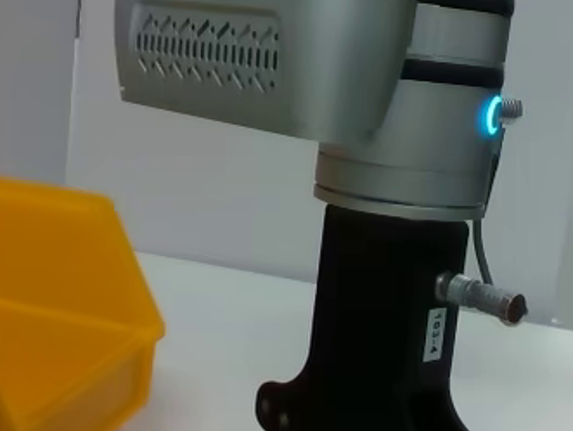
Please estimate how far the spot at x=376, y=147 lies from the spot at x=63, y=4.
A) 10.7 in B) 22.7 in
B

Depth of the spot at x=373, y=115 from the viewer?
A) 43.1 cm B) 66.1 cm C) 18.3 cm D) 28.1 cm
D

